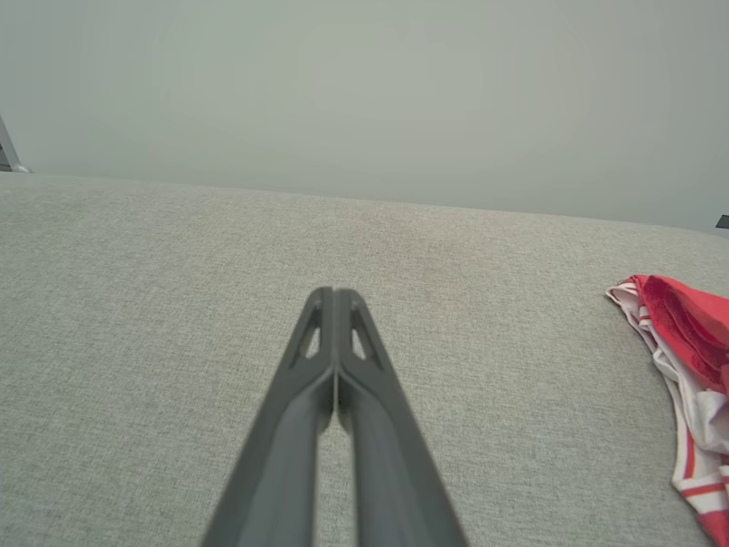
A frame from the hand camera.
Query: How far does the spot at pixel (294, 69) lie from the point of view of this shot (meters)?
Result: 0.594 m
Query: In this picture, how far from the camera is the spot at pixel (12, 204) (meters)?
Result: 0.406 m
Query: How much farther from the viewer is the spot at pixel (447, 217) than the spot at pixel (704, 419) (meters)?
Result: 0.215 m
